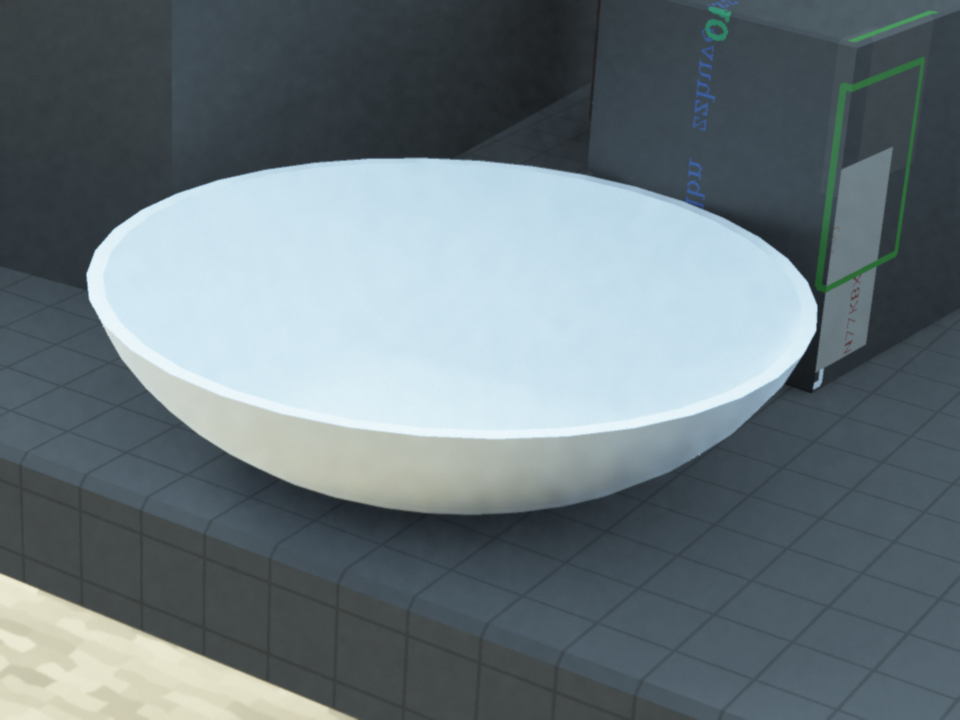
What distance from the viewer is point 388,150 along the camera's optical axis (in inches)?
22.72

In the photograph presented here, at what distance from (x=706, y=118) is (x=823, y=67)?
0.03 m

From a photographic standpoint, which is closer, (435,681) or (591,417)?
(435,681)

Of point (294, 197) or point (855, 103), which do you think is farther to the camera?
point (294, 197)

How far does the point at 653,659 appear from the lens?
381 millimetres

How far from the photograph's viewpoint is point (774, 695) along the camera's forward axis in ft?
1.22

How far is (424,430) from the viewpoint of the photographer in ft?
1.24

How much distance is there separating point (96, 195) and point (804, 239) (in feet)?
0.51

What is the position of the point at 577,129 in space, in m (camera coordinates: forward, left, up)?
(0.640, -0.028, 0.065)

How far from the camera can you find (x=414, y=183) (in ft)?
1.65

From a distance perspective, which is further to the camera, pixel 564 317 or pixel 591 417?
pixel 564 317

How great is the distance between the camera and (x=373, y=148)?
0.57m

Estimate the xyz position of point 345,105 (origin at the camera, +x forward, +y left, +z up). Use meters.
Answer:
(0.552, 0.033, 0.062)

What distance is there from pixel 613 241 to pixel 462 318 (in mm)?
37

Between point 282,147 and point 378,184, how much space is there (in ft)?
0.13

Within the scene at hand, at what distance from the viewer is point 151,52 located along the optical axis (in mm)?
482

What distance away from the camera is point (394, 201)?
501 millimetres
